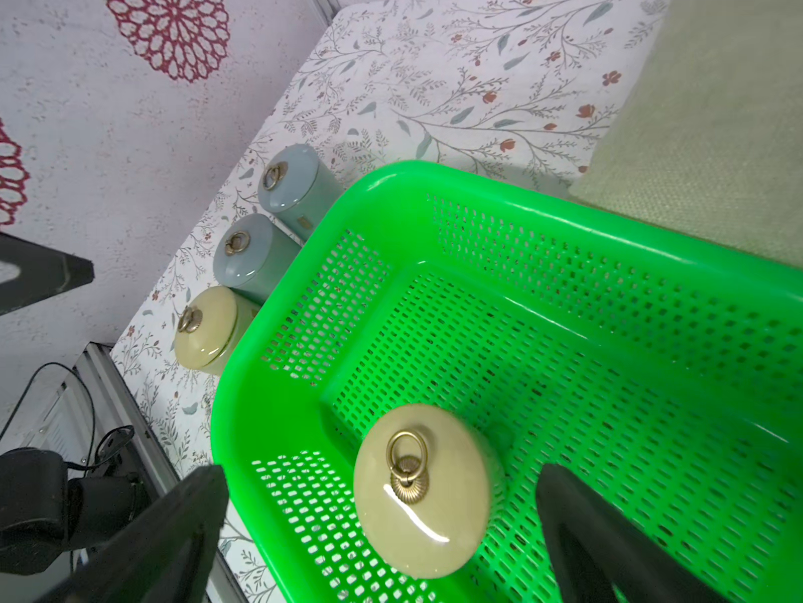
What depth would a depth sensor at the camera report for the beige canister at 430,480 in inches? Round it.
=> 7
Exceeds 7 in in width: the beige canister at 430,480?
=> Nope.
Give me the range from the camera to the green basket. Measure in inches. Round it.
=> 9
